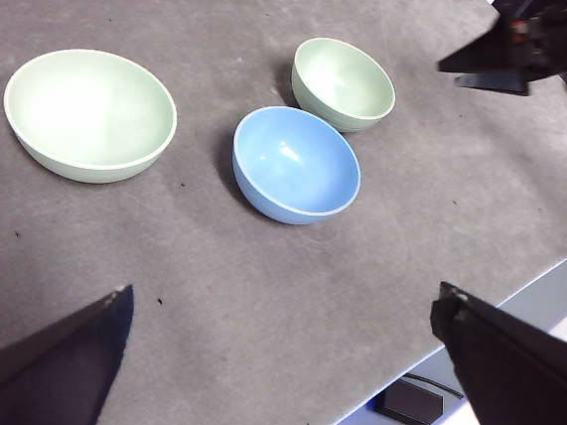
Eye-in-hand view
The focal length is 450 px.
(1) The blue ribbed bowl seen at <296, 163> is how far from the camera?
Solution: I'd estimate 50 centimetres.
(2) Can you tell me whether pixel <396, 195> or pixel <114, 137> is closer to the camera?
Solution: Pixel <114, 137> sits closer.
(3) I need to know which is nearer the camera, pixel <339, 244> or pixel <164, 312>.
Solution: It's pixel <164, 312>.
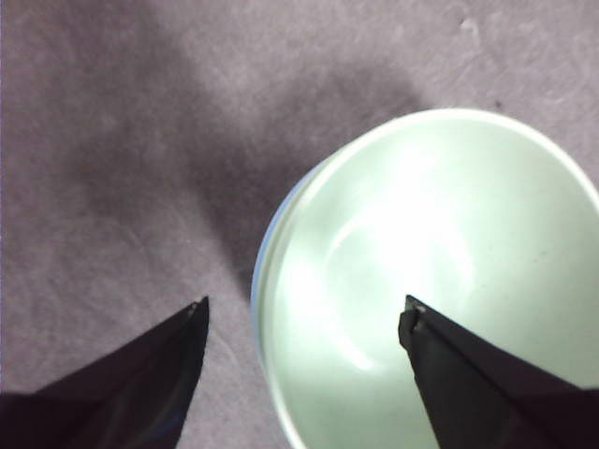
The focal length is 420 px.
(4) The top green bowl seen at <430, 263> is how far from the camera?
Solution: I'd estimate 22 centimetres.
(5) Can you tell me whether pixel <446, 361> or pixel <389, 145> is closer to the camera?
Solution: Pixel <446, 361> sits closer.
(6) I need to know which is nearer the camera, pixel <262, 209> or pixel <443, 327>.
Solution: It's pixel <443, 327>.
